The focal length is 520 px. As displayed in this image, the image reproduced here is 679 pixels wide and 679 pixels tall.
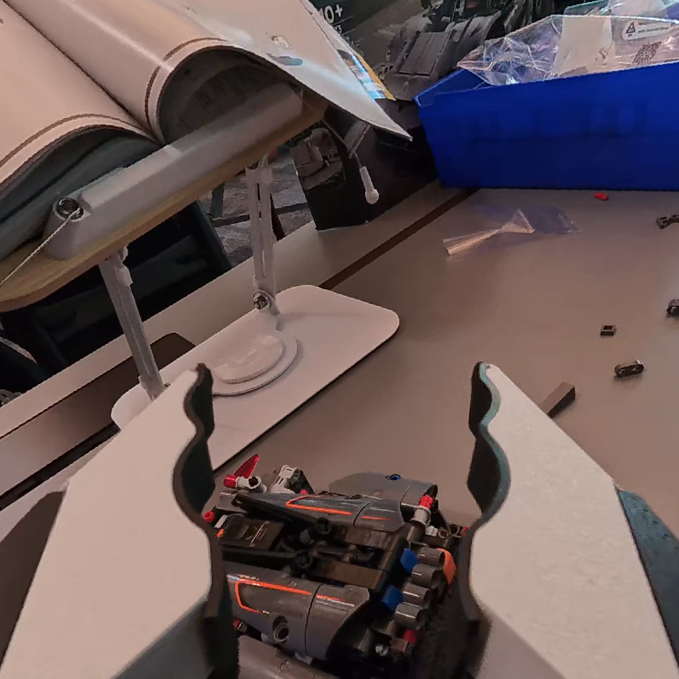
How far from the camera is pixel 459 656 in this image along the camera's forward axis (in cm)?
17.2

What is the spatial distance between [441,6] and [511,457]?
65.9cm

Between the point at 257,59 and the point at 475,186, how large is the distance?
14.94 inches

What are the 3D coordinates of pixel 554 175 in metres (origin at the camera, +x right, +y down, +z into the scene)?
(0.216, -0.156, 0.554)

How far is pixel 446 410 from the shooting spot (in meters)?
0.332

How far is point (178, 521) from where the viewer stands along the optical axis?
0.080 meters

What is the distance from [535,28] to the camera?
0.518m

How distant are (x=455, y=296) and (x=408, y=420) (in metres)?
0.152

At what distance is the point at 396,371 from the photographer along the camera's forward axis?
1.257 feet

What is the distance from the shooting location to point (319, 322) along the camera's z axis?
0.470 m

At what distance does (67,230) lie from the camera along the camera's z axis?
0.265 m

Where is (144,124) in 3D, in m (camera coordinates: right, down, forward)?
(-0.105, -0.111, 0.303)

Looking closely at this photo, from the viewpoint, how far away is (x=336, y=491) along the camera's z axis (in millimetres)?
238

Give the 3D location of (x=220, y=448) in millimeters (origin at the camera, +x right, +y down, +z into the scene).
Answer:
(-84, 81, 361)

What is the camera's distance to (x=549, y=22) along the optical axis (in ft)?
1.687
